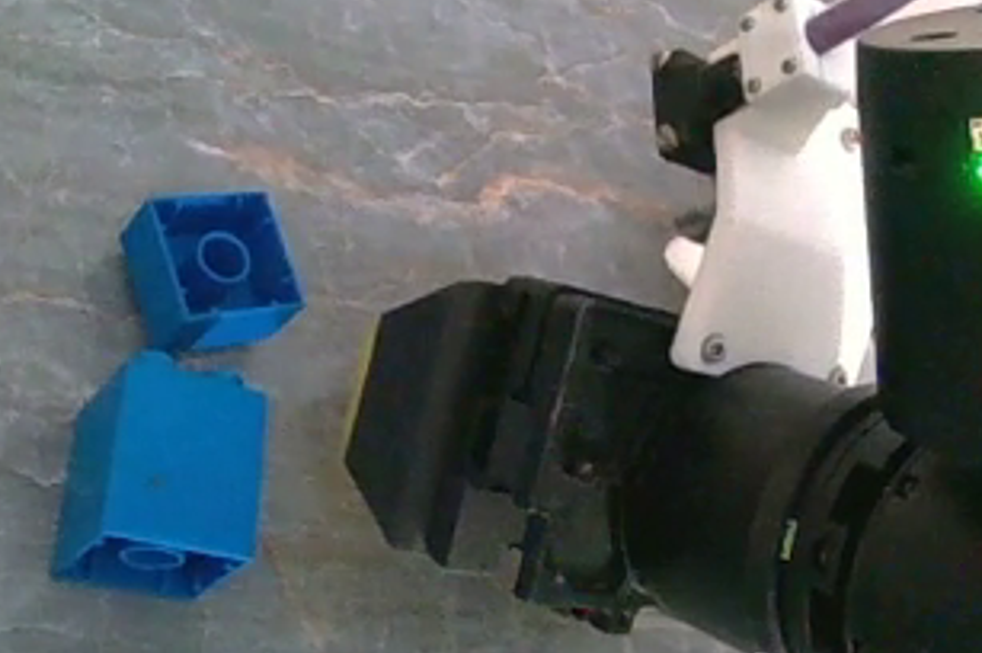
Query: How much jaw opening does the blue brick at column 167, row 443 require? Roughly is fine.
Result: about 4 cm
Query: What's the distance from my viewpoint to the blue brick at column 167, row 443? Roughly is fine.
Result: about 25 cm
